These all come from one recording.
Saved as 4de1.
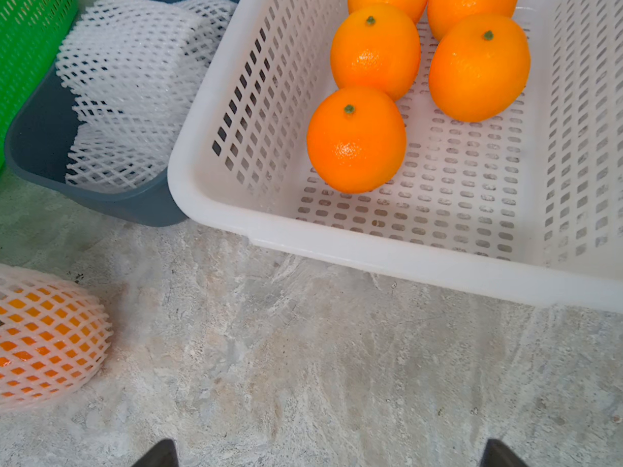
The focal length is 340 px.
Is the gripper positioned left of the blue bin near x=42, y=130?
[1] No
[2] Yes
[1]
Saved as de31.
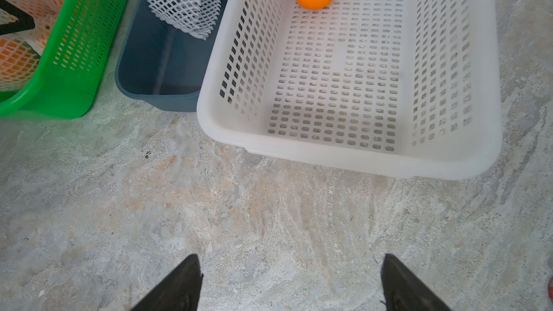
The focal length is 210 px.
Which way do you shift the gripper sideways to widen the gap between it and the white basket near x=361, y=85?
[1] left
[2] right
[1]
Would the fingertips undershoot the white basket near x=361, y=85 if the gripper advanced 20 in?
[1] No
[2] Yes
[1]
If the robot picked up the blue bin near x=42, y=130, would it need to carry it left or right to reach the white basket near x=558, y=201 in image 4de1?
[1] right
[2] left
[1]
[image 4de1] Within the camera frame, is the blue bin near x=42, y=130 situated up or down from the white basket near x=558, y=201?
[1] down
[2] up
[2]
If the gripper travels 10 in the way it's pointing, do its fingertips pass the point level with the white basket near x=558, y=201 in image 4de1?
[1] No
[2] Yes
[2]
